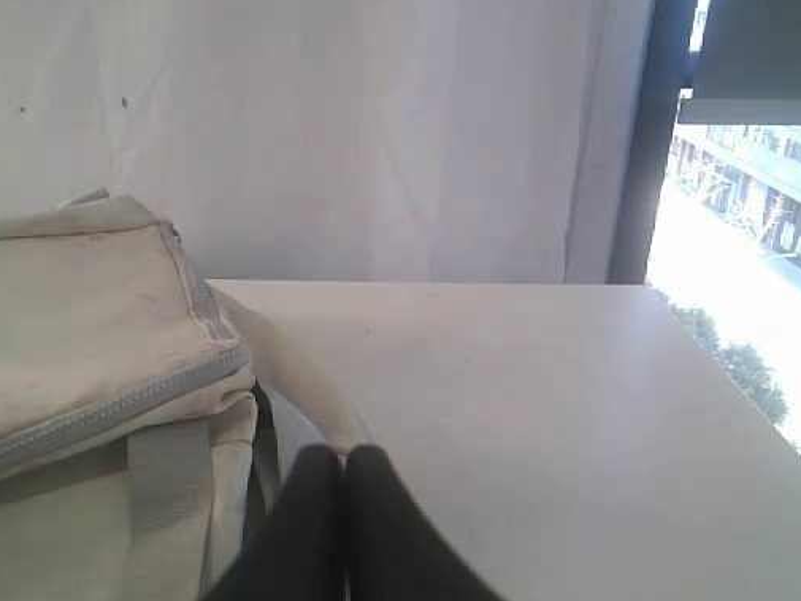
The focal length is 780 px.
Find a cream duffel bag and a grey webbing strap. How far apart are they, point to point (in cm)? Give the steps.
Cream duffel bag: at (37, 409), depth ≈ 37.9 cm
Grey webbing strap: at (168, 454), depth ≈ 38.2 cm
Difference across the image ≈ 6.6 cm
Depth difference = 38.2 - 37.9 = 0.3 cm
Straight-line distance = √(difference across the image² + depth difference²) = √(6.6² + 0.3²) = 6.6 cm
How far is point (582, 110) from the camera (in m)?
0.777
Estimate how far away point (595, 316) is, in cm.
72.4
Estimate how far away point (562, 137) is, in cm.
77.5
